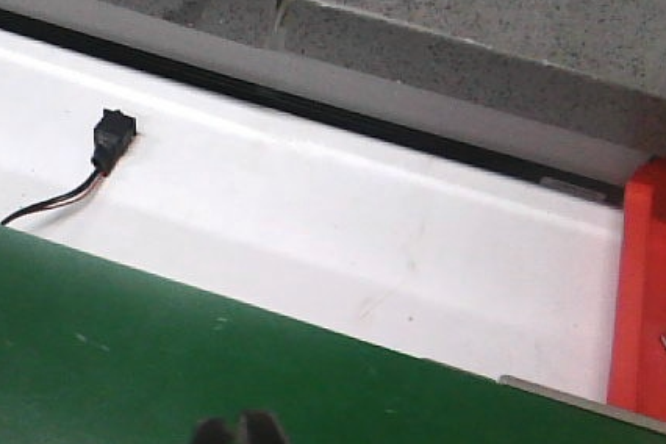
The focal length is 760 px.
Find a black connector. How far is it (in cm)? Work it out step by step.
Location: (114, 132)
Endpoints: (96, 168), (123, 114)
Size in the image = √((123 − 96)² + (168 − 114)²) = 60 px
Physical size ≈ 3.8 cm
Distance from the camera = focal length × physical size ÷ size in the image = 760 × 3.8 ÷ 60 = 48.1 cm
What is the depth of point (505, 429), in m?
0.309
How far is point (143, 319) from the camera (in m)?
0.327
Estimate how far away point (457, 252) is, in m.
0.431
